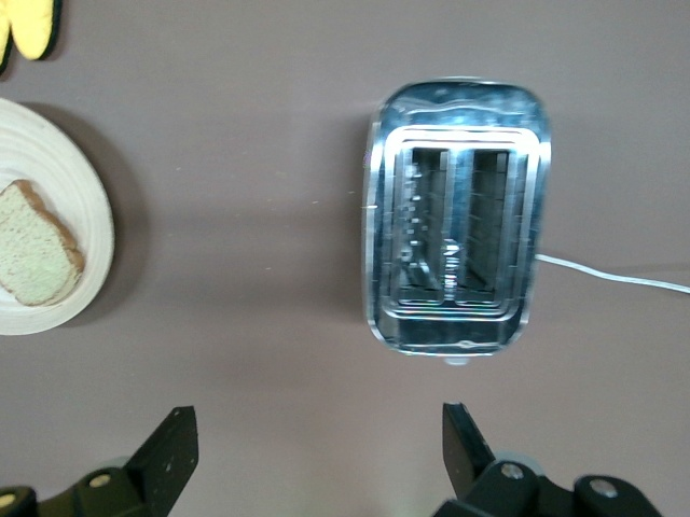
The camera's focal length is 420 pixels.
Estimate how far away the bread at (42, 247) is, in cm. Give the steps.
True size ≈ 13.8 cm
Opposite edges: (42, 200), (42, 305)
Apparent size = 305 - 200 = 105 px
Distance = focal length · true size / apparent size = 420 · 13.8 / 105 = 55.2 cm
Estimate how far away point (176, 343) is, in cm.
59.0
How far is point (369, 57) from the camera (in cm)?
50.1
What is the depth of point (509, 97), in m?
0.339
